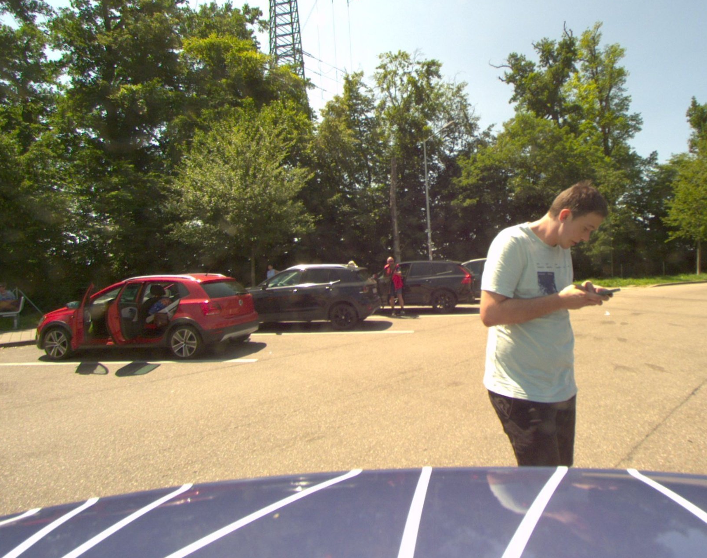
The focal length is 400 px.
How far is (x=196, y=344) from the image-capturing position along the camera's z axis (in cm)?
746

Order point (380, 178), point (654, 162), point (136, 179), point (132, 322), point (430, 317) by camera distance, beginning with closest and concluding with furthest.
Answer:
point (132, 322), point (430, 317), point (136, 179), point (380, 178), point (654, 162)

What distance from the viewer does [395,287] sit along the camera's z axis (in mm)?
11973

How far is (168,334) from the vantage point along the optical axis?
295 inches

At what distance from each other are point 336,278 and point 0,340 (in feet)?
27.0

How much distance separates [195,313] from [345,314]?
3.40m

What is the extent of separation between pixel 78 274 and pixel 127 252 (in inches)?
83.2

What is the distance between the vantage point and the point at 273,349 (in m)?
8.77

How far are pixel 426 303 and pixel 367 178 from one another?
1846 centimetres

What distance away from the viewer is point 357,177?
1140 inches

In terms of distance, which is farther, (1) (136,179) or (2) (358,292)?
(1) (136,179)

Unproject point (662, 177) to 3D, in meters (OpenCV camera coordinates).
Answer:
(27.09, -8.94, 30.35)

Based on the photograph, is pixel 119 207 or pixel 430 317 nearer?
pixel 430 317

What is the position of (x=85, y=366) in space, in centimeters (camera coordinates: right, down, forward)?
(-471, 158, 840)

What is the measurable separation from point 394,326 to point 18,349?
8.17 metres

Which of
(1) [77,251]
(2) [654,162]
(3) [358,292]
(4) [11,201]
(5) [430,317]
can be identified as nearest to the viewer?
(3) [358,292]

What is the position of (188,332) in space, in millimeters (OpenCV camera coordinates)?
(-2638, 883, 7374)

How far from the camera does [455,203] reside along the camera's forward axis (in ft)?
82.2

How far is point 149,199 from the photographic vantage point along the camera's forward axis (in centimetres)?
2315

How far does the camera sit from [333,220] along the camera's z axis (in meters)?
25.7

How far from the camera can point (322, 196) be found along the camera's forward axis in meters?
26.3

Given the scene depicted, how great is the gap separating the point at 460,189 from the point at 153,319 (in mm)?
22369

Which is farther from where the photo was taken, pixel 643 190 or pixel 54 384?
pixel 643 190
